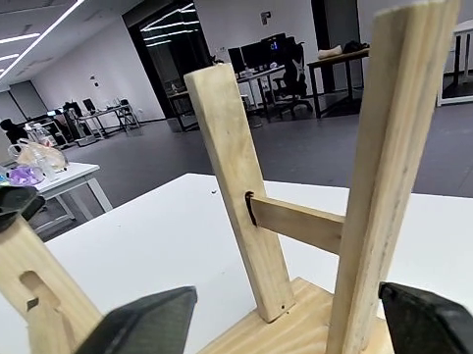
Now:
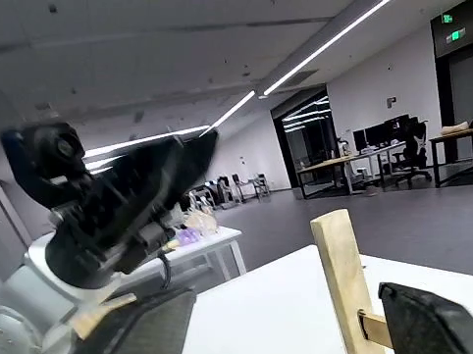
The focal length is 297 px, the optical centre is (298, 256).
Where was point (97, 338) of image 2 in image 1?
on the gripper
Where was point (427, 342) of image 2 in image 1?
on the gripper
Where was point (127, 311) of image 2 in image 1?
on the gripper
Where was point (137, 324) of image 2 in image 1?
on the gripper
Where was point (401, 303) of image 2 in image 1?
on the gripper
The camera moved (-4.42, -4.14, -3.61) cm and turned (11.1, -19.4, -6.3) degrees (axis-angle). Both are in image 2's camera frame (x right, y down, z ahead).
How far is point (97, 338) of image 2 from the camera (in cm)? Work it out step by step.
Same point in image 1: it moves with the camera, so can't triangulate
Depth by eye ≈ 6.3 cm
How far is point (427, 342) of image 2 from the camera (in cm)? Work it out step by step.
Same point in image 1: it moves with the camera, so can't triangulate
Depth by eye ≈ 7.1 cm
